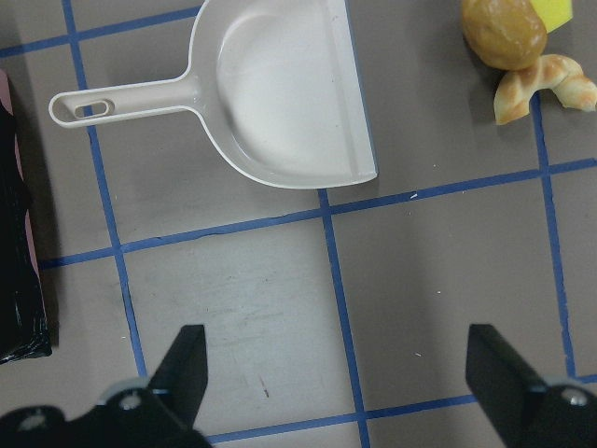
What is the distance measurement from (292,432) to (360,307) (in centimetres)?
16.7

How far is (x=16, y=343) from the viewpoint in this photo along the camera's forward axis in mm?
441

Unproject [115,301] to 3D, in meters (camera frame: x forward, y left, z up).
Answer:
(0.496, 0.217, -0.089)

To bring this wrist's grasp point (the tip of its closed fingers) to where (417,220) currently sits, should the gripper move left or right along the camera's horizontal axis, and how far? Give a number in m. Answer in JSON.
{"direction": "right", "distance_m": 0.111}

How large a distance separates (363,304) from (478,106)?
249mm

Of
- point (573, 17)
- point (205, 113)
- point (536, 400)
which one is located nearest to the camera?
point (536, 400)

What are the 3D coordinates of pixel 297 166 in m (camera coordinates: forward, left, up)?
(0.472, 0.010, 0.061)

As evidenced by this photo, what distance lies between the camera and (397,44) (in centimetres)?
46.4

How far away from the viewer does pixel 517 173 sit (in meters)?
0.47

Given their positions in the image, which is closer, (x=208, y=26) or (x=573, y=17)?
(x=208, y=26)

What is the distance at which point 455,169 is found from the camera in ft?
1.55

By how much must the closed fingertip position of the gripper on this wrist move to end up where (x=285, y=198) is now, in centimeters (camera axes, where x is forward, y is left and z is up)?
(32.1, 3.4, 6.6)

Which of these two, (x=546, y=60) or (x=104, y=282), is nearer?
(x=546, y=60)

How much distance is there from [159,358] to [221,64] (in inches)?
13.23

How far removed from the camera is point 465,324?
486 millimetres

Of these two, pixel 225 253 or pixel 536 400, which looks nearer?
pixel 536 400

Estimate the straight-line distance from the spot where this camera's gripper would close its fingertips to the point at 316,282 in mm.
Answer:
329

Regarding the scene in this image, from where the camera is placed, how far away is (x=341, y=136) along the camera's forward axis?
0.47m

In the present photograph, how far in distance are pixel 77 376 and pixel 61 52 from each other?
36.6 centimetres

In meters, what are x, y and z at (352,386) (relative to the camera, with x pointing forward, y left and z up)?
(0.496, -0.052, -0.186)

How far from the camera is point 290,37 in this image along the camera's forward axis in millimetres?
463

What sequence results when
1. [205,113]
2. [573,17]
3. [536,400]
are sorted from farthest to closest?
[573,17] → [205,113] → [536,400]

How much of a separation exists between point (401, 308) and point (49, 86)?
1.510ft

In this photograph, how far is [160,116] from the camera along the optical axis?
0.48m

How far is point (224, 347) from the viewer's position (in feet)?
1.63

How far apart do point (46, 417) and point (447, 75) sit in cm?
47.2

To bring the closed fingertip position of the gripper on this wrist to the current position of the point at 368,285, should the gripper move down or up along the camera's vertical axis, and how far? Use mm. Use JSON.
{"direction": "down", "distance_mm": 31}
